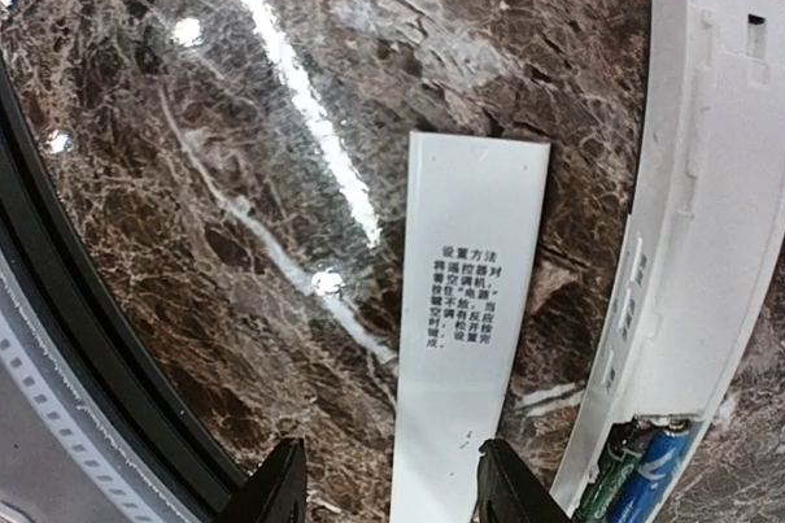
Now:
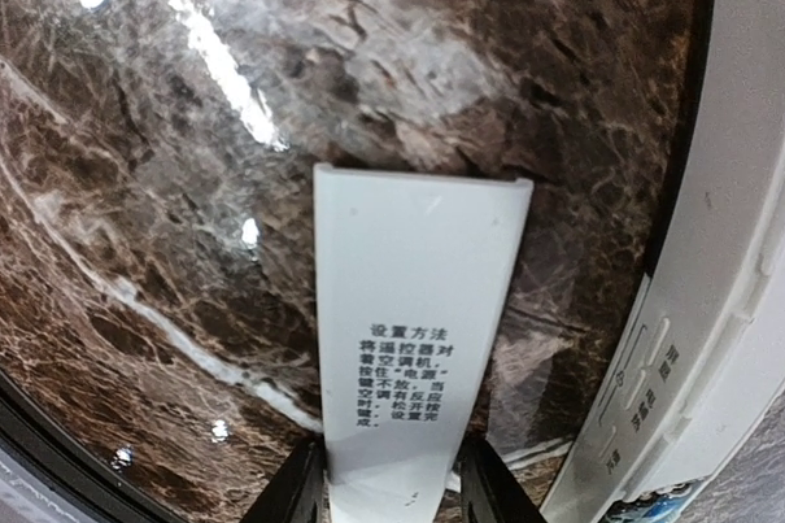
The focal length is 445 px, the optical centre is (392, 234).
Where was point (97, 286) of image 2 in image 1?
[220, 203]
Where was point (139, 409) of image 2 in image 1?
[223, 322]
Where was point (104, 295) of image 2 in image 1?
[223, 211]
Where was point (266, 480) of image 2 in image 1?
[316, 406]
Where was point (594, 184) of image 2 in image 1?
[581, 139]
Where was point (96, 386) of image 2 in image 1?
[192, 298]
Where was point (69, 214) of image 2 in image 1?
[211, 145]
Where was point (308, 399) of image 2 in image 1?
[366, 312]
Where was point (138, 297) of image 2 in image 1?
[250, 213]
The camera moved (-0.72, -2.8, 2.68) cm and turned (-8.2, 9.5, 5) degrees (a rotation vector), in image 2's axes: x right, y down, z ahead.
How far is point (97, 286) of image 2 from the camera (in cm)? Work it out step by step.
Same point in image 1: (220, 203)
Lens distortion: too large to triangulate
Estimated depth ≈ 7.1 cm
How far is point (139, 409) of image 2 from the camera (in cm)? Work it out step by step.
Same point in image 1: (223, 322)
Lens distortion: too large to triangulate
Estimated depth ≈ 8.9 cm
